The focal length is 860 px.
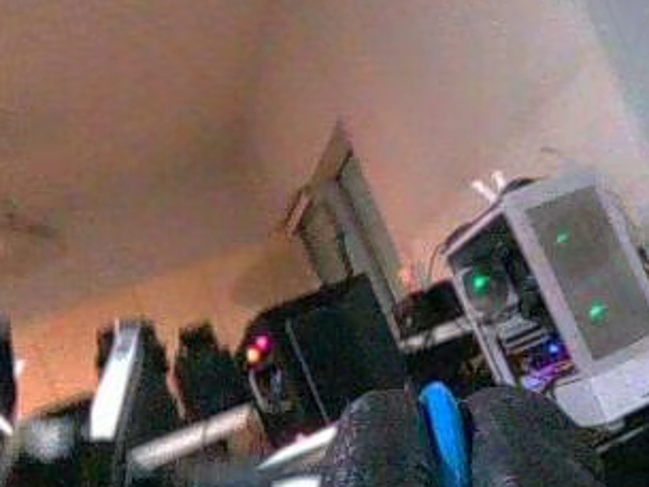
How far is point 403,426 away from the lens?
0.259 feet

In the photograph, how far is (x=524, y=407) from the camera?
86mm

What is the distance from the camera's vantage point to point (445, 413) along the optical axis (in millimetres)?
83

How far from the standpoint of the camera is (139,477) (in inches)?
10.71

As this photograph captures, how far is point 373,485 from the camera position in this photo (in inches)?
2.71

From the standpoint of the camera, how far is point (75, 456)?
25.6cm

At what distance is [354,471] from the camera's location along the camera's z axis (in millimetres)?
72

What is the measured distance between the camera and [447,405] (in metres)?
0.084

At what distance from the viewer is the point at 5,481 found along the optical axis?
24.3 cm
